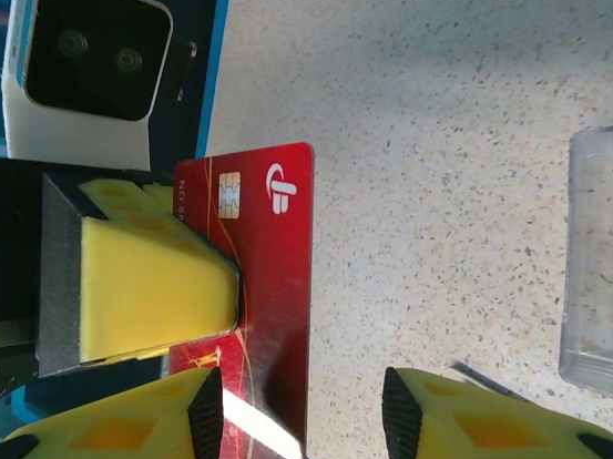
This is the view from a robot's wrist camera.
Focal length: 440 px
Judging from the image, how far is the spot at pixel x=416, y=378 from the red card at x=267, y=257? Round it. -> 4 centimetres
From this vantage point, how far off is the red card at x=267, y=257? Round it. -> 9 centimetres
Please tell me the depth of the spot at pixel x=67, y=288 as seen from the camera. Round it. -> 10 centimetres
